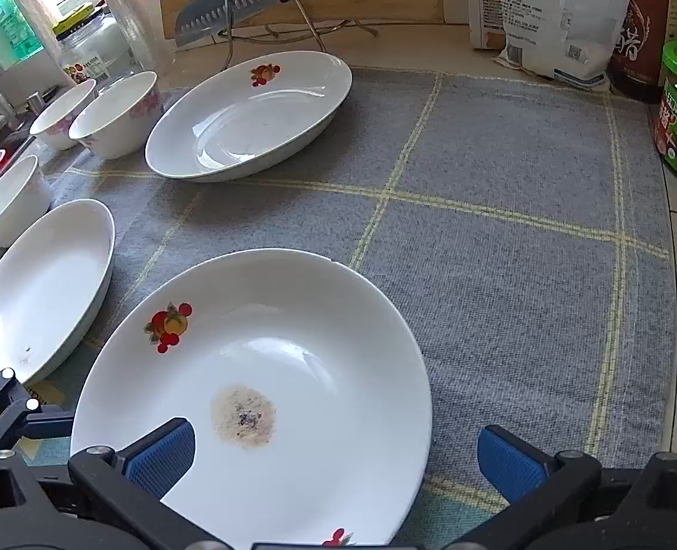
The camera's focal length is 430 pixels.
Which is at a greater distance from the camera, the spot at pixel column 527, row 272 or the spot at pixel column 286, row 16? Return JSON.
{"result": "spot at pixel column 286, row 16"}

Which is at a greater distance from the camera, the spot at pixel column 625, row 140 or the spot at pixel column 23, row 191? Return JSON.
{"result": "spot at pixel column 23, row 191"}

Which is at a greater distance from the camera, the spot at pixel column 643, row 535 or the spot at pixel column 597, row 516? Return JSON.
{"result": "spot at pixel column 597, row 516"}

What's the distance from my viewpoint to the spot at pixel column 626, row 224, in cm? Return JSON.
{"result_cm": 21.6}

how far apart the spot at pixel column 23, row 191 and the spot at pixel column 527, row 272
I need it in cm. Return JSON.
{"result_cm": 43.8}

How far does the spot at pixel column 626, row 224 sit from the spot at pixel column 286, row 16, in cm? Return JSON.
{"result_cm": 36.0}

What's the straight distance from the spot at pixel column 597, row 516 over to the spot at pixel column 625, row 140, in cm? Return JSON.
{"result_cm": 28.5}

